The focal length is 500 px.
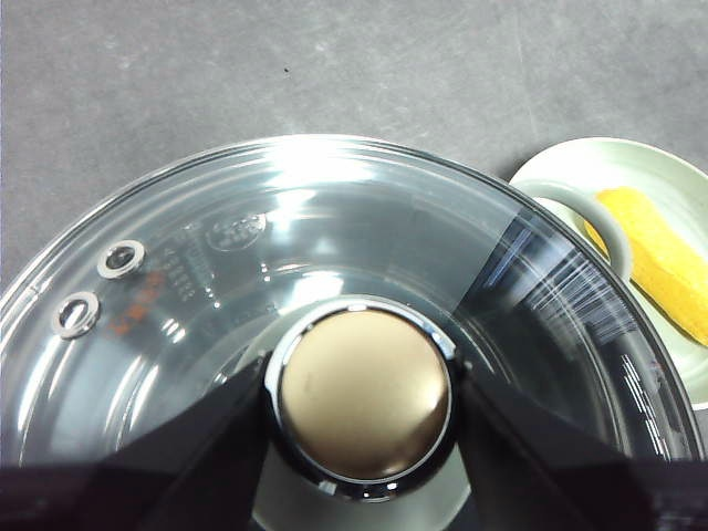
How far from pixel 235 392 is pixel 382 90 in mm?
354

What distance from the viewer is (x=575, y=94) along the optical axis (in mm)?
433

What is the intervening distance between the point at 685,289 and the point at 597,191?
3.60 inches

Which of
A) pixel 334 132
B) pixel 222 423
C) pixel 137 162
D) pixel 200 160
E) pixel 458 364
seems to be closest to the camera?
pixel 222 423

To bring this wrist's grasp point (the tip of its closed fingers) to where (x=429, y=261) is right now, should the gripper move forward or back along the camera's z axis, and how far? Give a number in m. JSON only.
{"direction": "forward", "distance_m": 0.080}

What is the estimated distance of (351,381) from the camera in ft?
0.343

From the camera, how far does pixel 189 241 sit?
0.659 ft

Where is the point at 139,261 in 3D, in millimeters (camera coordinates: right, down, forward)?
(-85, -2, 193)

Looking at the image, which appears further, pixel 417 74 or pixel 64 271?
pixel 417 74

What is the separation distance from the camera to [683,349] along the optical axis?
0.346 m

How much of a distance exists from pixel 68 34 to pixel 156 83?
91mm

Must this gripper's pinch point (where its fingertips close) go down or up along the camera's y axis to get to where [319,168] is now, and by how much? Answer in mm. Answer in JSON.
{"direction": "up", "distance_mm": 68}

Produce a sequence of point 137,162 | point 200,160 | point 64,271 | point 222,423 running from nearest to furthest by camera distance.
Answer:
point 222,423
point 64,271
point 200,160
point 137,162

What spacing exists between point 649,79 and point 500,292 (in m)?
0.364

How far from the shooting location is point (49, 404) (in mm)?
174

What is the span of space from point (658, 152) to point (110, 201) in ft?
1.285

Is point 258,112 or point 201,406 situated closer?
point 201,406

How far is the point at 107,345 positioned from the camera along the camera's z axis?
0.189m

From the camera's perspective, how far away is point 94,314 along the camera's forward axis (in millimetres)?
185

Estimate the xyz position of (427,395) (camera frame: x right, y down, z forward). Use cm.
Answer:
(1.4, 2.7, 10.4)

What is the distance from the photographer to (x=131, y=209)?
193 millimetres

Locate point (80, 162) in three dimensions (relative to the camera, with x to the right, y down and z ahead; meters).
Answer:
(-0.200, -0.074, 0.358)

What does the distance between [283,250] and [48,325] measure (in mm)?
89

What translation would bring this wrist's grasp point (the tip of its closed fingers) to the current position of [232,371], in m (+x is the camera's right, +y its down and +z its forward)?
(-0.052, 0.015, 0.070)

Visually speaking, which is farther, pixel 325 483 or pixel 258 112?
pixel 258 112

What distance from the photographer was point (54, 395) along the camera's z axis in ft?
0.576

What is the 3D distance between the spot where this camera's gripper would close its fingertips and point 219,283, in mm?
98
